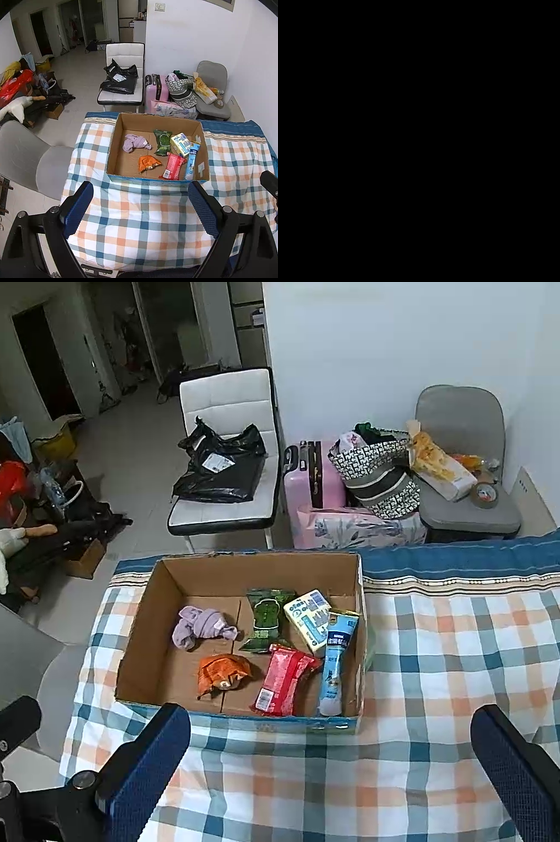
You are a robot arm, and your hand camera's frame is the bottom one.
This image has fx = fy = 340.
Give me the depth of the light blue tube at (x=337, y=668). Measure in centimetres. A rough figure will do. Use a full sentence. The estimated depth of the light blue tube at (x=337, y=668) from the camera is 46 centimetres.
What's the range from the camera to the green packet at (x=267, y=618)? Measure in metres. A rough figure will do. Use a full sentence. The green packet at (x=267, y=618) sits 0.52 metres from the camera.
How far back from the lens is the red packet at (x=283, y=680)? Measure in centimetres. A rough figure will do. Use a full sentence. The z-distance from the camera to the red packet at (x=283, y=680) is 46 centimetres.
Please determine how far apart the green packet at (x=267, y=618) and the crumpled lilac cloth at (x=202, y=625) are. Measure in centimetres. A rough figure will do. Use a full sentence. Going straight from the green packet at (x=267, y=618) to the crumpled lilac cloth at (x=202, y=625) covers 11 centimetres.
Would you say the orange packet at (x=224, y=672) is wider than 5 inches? No.
